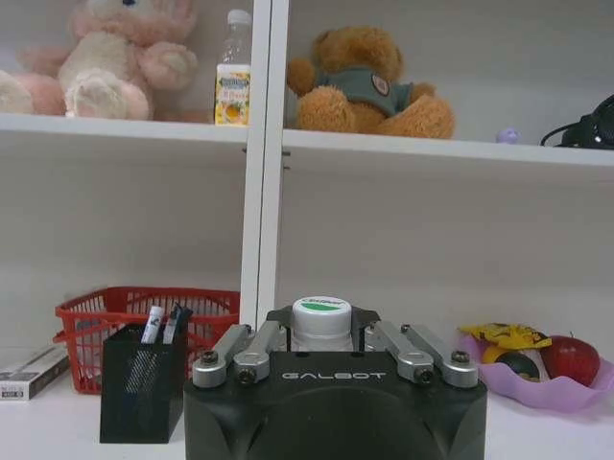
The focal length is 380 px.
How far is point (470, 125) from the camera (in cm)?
65.2
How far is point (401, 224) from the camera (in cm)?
65.3
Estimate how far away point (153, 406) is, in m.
0.389
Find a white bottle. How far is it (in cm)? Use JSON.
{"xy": [233, 79], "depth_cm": 43.4}
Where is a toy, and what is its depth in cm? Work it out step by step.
Pixel: (129, 55)
Edges: (20, 59), (196, 59)
Apparent size = 196 - 20 = 176 px
Physical size ≈ 24.8 cm
Depth = focal length * physical size / apparent size = 380 * 24.8 / 176 = 53.5 cm
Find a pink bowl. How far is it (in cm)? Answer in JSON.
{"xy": [561, 393], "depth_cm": 48.2}
